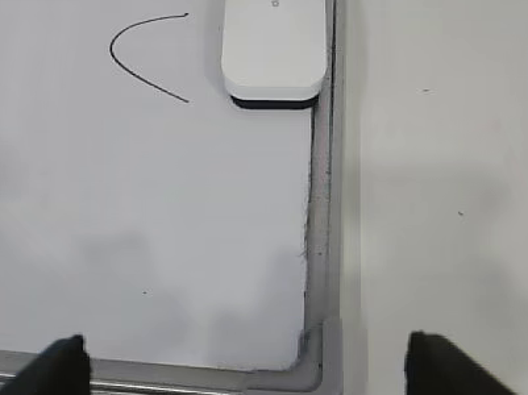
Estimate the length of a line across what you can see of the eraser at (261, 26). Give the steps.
Real size ≈ 6.9 cm
Endpoints: (223, 26), (327, 26)
Size in pixels = 327 - 223 = 104 px
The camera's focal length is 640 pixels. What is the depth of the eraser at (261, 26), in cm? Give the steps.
Distance = focal length × real size / size in pixels = 640 × 6.9 / 104 = 42.5 cm
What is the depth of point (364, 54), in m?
0.44
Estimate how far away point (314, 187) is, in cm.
37.5
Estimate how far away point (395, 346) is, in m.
0.33
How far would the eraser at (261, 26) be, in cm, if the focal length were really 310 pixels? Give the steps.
Distance = focal length × real size / size in pixels = 310 × 6.9 / 104 = 20.6 cm
